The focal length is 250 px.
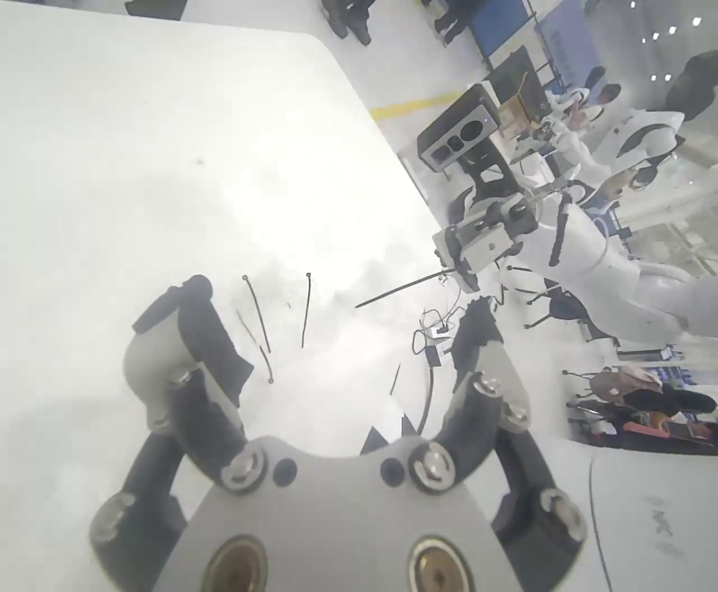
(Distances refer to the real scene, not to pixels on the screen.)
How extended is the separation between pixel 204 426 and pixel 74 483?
22.6 centimetres

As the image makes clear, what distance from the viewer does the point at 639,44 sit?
3.652m

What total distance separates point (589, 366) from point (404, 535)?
5.473 m

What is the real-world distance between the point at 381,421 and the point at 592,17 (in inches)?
265.54

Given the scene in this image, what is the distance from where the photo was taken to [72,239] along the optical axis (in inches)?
8.74

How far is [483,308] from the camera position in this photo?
111mm

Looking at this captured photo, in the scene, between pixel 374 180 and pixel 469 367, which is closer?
pixel 469 367

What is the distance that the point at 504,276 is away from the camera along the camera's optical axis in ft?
9.251

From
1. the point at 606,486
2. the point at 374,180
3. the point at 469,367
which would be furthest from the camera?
the point at 374,180

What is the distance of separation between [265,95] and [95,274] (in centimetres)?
38.2

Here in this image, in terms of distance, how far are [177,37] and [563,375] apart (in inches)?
168.91

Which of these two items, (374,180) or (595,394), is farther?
(595,394)

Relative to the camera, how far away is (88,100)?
259 mm

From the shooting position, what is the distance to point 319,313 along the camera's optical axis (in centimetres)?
36.3

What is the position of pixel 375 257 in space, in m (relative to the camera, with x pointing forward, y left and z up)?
(0.481, -0.058, 0.070)

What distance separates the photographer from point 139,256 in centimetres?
24.9

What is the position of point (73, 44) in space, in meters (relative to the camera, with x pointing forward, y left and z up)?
(0.263, 0.287, 0.263)

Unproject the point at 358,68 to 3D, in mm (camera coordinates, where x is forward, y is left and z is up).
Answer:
(2097, -107, 1895)

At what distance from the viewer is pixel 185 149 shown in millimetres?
309

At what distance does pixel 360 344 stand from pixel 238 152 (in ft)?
1.099

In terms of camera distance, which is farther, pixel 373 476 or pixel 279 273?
pixel 279 273

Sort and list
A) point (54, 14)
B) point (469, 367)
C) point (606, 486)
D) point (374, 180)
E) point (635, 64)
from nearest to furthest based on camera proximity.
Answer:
point (469, 367) < point (606, 486) < point (54, 14) < point (374, 180) < point (635, 64)

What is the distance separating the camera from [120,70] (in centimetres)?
28.6
